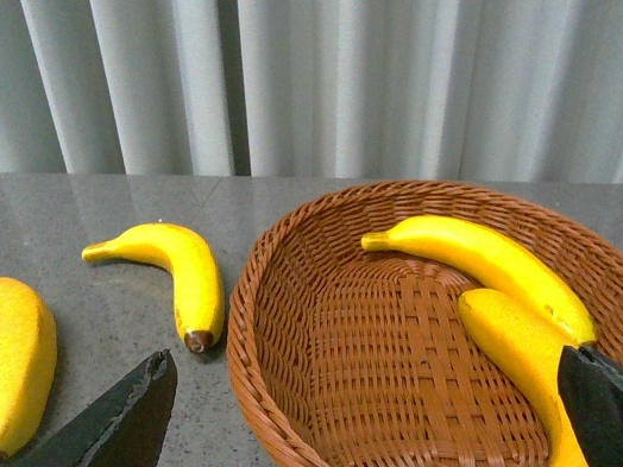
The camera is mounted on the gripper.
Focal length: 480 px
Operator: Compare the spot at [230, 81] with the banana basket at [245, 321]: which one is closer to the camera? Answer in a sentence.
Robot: Weighing the spot at [230, 81] against the banana basket at [245, 321] for camera distance, the nearer is the banana basket at [245, 321].
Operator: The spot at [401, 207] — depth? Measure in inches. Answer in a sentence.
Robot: The camera is separated from the spot at [401, 207] by 16.7 inches.
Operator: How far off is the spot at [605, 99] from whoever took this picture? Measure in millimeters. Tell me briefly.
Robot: The spot at [605, 99] sits 599 millimeters from the camera.
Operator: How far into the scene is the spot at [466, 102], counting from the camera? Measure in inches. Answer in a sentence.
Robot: The distance from the camera to the spot at [466, 102] is 24.3 inches.
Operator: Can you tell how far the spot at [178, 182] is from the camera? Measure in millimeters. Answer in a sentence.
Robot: The camera is separated from the spot at [178, 182] by 624 millimeters.
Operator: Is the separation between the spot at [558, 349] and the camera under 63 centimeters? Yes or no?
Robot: Yes
